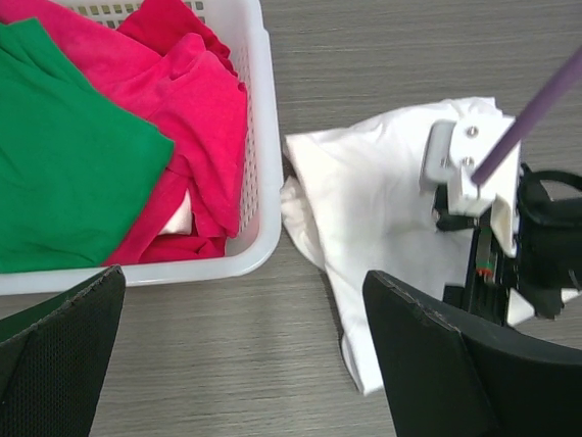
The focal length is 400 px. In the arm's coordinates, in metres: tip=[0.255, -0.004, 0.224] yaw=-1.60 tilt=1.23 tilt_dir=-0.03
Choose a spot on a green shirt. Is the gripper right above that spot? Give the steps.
Green shirt: at (45, 171)
Where the gripper would land: (250, 332)
Gap right in the picture: about -0.147 m
Gap up in the picture: about 0.102 m
Picture right, in the arm's axes = (cos(yaw), sin(yaw)) = (cos(-1.60), sin(-1.60)) = (-0.029, -1.000)
Picture up, in the arm's axes = (-sin(yaw), cos(yaw)) = (1.000, -0.029)
Move = gap right * picture right + gap up * picture up = -0.147 * (-0.029, -1.000) + 0.102 * (1.000, -0.029) = (0.106, 0.144) m
New position = tip + move = (0.255, -0.004) + (0.106, 0.144) = (0.361, 0.140) m
Length of the move = sqrt(0.106^2 + 0.144^2) = 0.179 m
Lined up (within 0.02 m)? 0.179 >= 0.02, so no
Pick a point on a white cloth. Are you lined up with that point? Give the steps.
White cloth: at (355, 214)
Where the gripper would land: (250, 332)
Gap right in the picture: about 0.093 m
Gap up in the picture: about 0.098 m
Picture right, in the arm's axes = (cos(yaw), sin(yaw)) = (cos(-1.60), sin(-1.60)) = (-0.029, -1.000)
Picture up, in the arm's axes = (-sin(yaw), cos(yaw)) = (1.000, -0.029)
Move = gap right * picture right + gap up * picture up = 0.093 * (-0.029, -1.000) + 0.098 * (1.000, -0.029) = (0.095, -0.096) m
New position = tip + move = (0.255, -0.004) + (0.095, -0.096) = (0.350, -0.100) m
Length of the move = sqrt(0.095^2 + (-0.096)^2) = 0.135 m
Lined up (within 0.02 m)? 0.135 >= 0.02, so no
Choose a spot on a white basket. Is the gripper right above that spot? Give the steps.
White basket: at (227, 4)
Where the gripper would land: (250, 332)
Gap right in the picture: about -0.021 m
Gap up in the picture: about 0.270 m
Picture right, in the arm's axes = (cos(yaw), sin(yaw)) = (cos(-1.60), sin(-1.60)) = (-0.029, -1.000)
Picture up, in the arm's axes = (-sin(yaw), cos(yaw)) = (1.000, -0.029)
Move = gap right * picture right + gap up * picture up = -0.021 * (-0.029, -1.000) + 0.270 * (1.000, -0.029) = (0.271, 0.013) m
New position = tip + move = (0.255, -0.004) + (0.271, 0.013) = (0.526, 0.009) m
Length of the move = sqrt(0.271^2 + 0.013^2) = 0.271 m
Lined up (within 0.02 m)? 0.271 >= 0.02, so no
